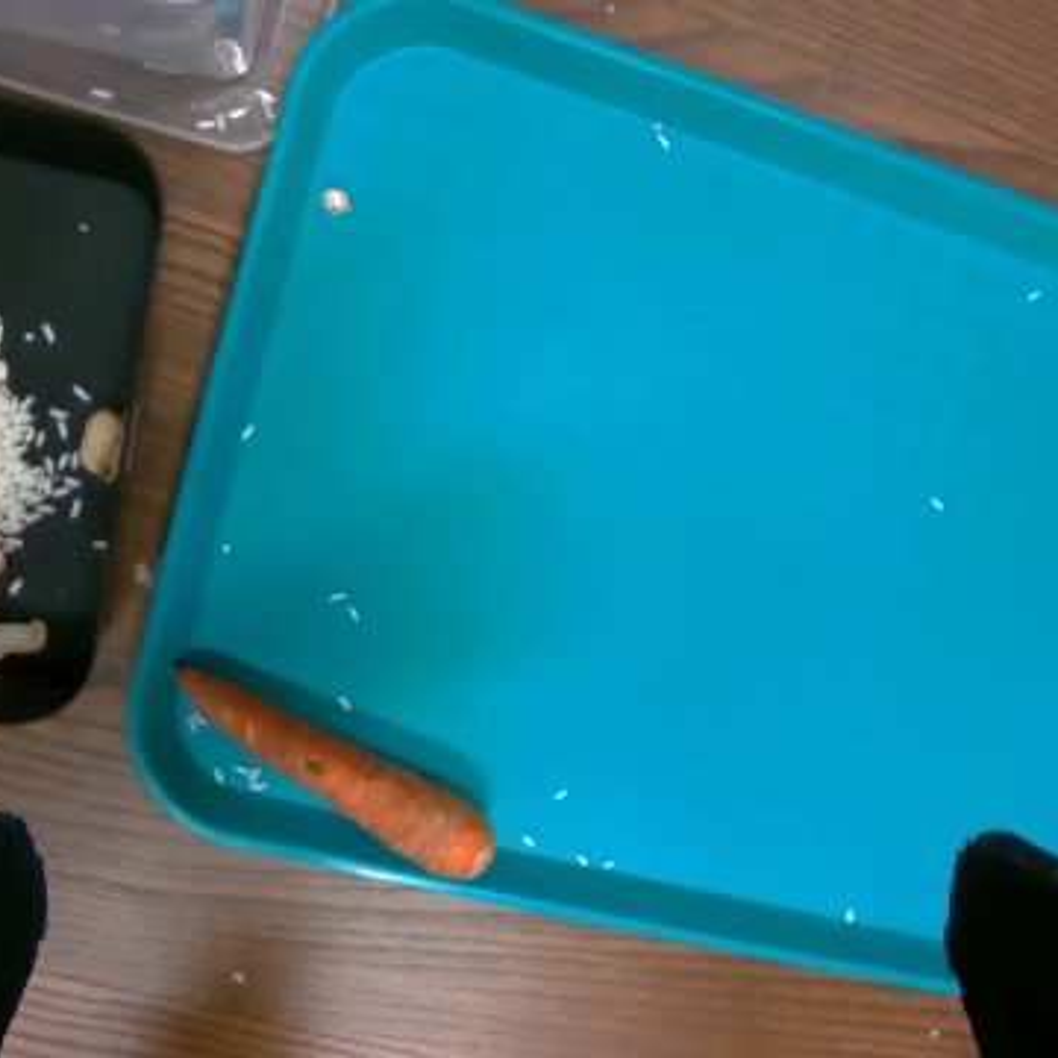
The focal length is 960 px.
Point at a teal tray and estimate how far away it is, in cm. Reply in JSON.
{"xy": [736, 442], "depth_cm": 35.8}
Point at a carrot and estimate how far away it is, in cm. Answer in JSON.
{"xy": [339, 771], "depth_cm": 32.9}
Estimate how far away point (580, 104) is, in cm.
33.3
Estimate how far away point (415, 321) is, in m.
0.335
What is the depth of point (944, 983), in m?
0.389
